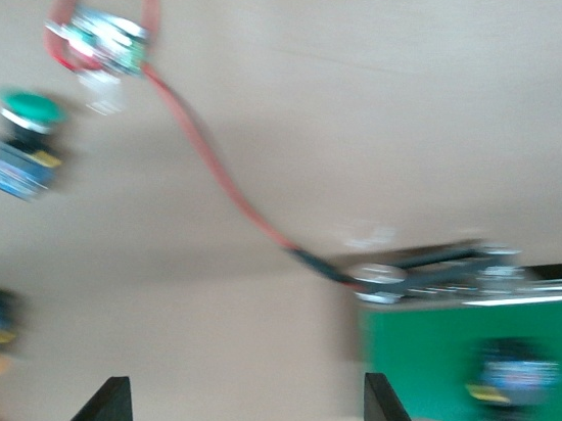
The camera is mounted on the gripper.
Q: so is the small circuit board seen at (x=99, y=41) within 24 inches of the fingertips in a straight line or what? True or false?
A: true
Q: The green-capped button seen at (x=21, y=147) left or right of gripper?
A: left
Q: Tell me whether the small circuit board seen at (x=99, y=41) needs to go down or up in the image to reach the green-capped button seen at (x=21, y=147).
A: down
